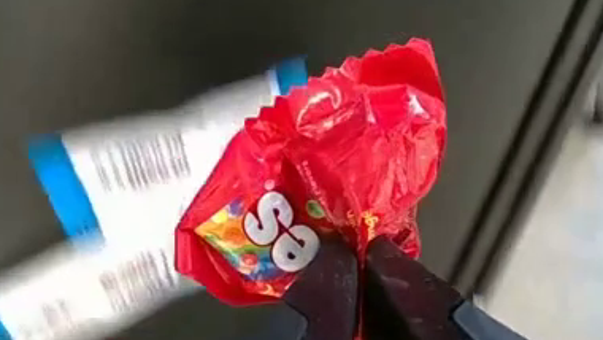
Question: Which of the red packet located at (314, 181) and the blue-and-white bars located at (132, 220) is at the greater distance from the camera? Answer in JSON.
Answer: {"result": "blue-and-white bars"}

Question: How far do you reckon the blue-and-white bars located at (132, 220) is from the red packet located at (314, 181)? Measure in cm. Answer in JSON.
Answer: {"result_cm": 10.0}

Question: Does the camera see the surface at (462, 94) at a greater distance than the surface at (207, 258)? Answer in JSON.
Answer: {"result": true}

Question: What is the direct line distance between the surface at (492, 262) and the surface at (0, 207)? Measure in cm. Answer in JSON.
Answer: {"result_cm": 20.6}

